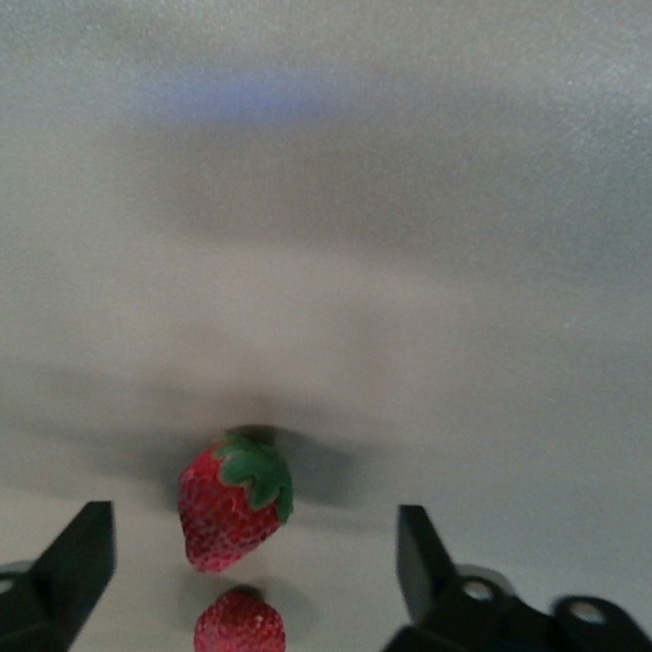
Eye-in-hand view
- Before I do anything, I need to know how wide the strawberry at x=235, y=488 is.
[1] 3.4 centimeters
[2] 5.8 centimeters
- [1]
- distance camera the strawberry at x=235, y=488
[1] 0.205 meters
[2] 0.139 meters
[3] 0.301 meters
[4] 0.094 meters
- [2]
